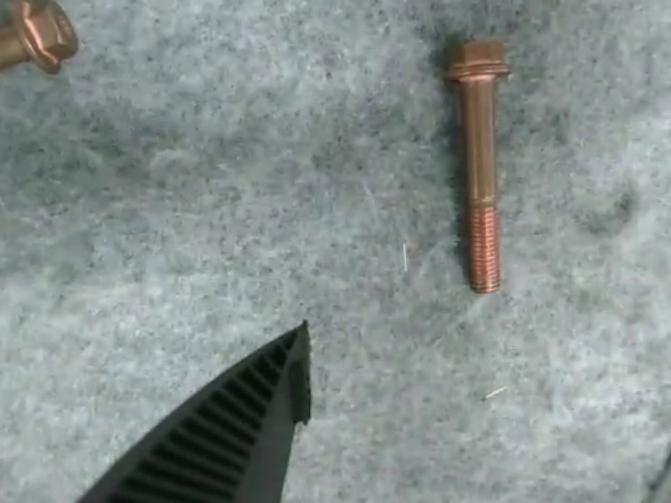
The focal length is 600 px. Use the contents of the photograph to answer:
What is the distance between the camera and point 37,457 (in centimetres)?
18.1

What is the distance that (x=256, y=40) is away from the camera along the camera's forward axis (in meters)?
0.177

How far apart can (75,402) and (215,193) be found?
7.5cm

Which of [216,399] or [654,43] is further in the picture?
[654,43]

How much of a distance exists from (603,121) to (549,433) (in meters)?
0.103

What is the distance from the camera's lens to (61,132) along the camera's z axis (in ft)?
0.567

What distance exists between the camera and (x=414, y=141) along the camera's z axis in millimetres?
185

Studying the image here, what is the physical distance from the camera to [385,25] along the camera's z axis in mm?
180

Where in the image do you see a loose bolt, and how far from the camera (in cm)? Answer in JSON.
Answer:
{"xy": [481, 164], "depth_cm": 18.1}

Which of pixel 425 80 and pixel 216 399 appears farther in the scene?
pixel 425 80

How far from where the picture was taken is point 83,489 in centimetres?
18.4

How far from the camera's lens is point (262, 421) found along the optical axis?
4.11 inches

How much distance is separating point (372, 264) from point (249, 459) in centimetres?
9.9

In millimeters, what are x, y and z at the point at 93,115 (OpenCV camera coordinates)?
(-69, -39, 174)

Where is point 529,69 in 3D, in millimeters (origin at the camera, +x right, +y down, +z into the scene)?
(60, -56, 187)

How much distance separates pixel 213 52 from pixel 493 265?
106 millimetres

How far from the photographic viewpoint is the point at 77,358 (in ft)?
0.588

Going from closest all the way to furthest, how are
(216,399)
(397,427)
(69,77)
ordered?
(216,399)
(69,77)
(397,427)
